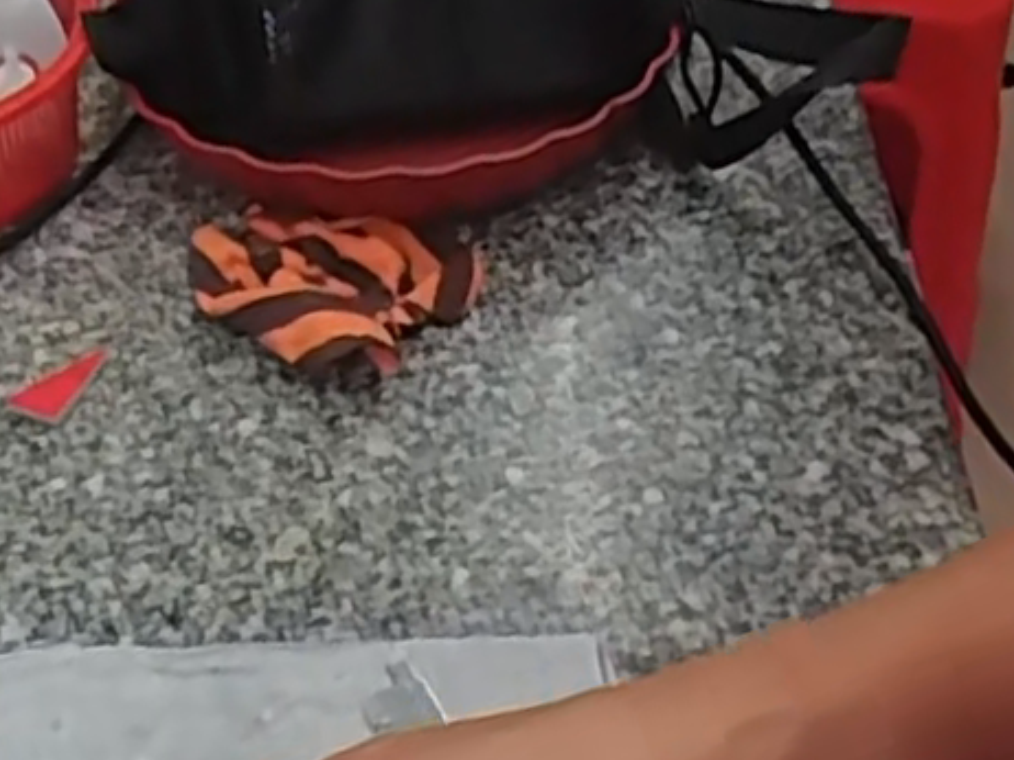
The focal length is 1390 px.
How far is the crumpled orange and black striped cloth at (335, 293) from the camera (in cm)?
54.0
